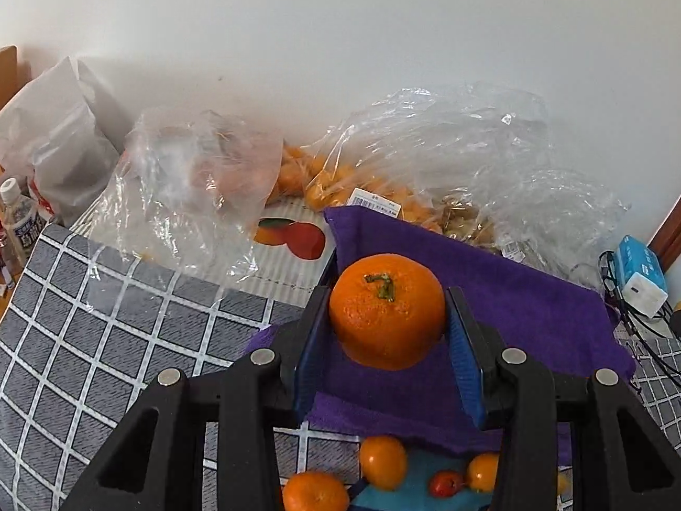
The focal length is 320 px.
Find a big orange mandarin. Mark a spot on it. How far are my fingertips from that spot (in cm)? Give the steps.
Where the fingertips would meet: at (386, 297), depth ≈ 13.1 cm
Big orange mandarin: at (387, 302), depth ≈ 10.0 cm
Forward = object depth − fingertip depth = 10.0 − 13.1 = -3.1 cm
Right of the fingertips ≈ 0.0 cm
Down from the fingertips ≈ -0.7 cm
Straight-line distance = √(forward² + right² + down²) = √((-3.1)² + 0.0² + (-0.7)²) = 3.2 cm
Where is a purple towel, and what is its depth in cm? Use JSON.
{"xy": [559, 321], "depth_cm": 33.1}
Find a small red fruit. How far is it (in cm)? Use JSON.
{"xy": [446, 484], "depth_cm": 15.8}
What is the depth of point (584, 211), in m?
0.382
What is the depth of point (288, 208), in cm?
36.0
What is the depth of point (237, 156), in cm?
30.2
